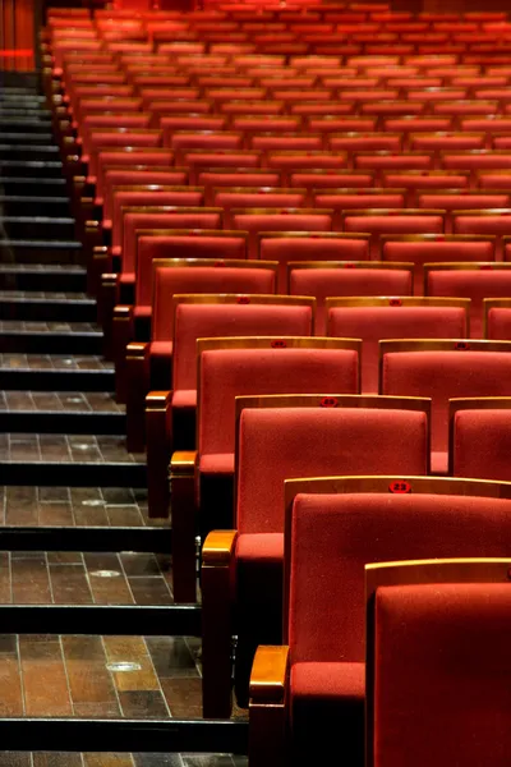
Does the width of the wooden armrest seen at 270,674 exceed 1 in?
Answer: yes
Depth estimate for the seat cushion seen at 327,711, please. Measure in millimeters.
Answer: It's 4354 mm away.
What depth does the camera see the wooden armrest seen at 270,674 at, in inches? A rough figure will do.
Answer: About 168 in.
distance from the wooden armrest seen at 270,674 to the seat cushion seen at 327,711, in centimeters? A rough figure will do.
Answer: My estimate is 19 cm.
